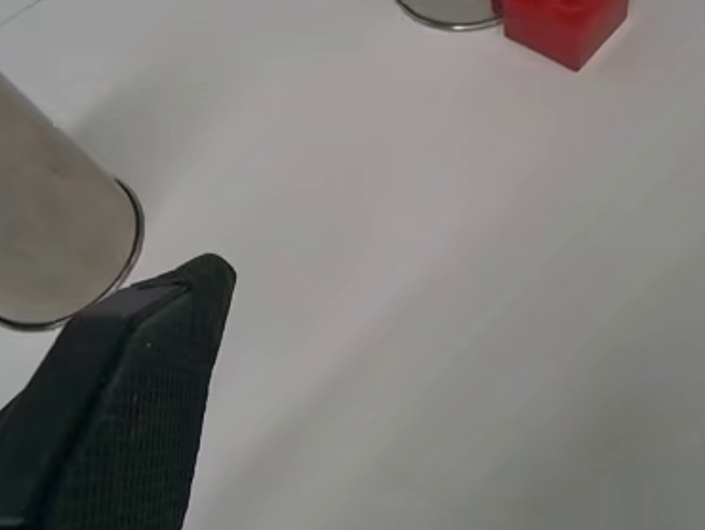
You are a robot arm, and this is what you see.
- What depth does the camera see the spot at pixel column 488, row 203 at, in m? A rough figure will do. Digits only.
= 0.23
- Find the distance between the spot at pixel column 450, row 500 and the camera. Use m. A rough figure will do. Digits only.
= 0.19
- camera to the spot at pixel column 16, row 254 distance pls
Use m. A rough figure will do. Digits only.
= 0.22
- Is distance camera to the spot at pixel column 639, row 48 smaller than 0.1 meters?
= no
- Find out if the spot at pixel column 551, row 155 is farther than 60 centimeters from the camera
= no
